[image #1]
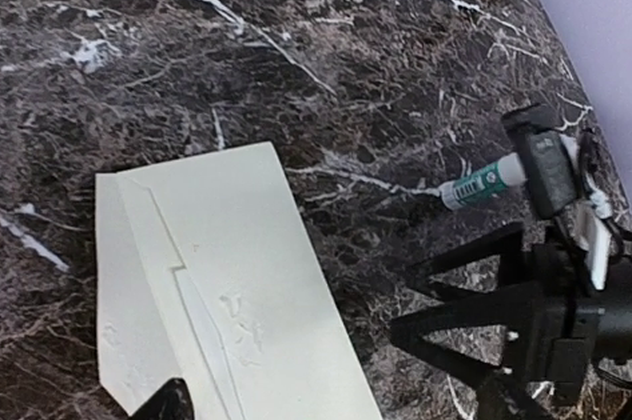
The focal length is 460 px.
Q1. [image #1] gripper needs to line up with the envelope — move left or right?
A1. Left.

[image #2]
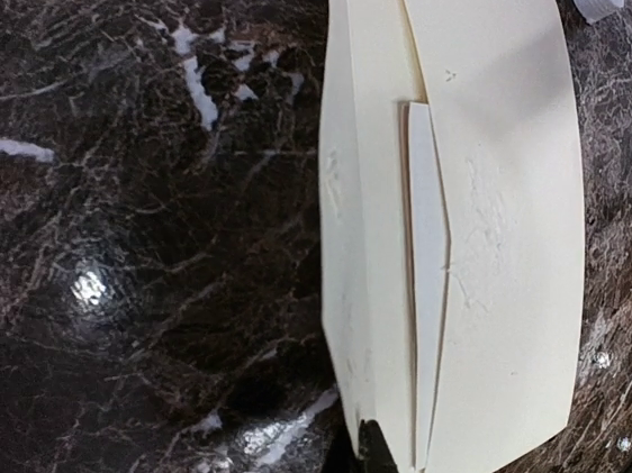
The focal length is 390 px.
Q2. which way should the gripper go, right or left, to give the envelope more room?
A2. Left.

